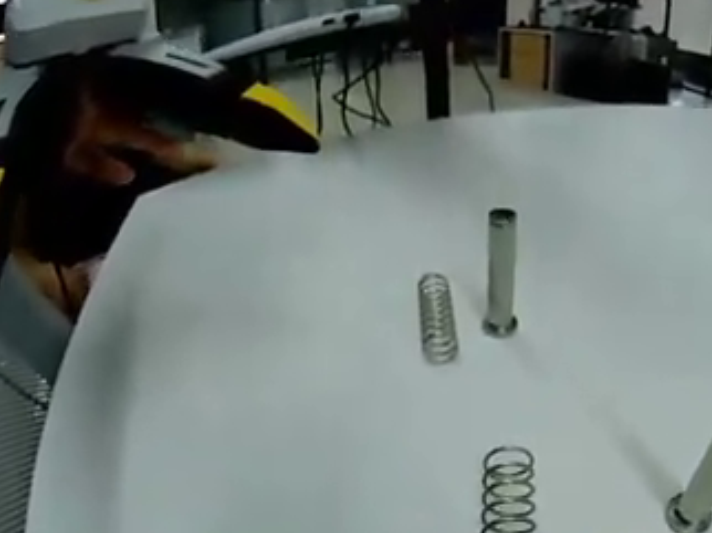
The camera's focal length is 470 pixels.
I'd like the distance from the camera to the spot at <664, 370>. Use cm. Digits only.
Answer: 16.5
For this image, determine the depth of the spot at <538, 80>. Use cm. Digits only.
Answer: 464.7
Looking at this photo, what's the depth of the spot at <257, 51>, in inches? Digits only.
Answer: 18.1
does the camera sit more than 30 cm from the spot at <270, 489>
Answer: No
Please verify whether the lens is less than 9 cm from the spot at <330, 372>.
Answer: No
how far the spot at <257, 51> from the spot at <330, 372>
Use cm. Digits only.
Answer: 38.8
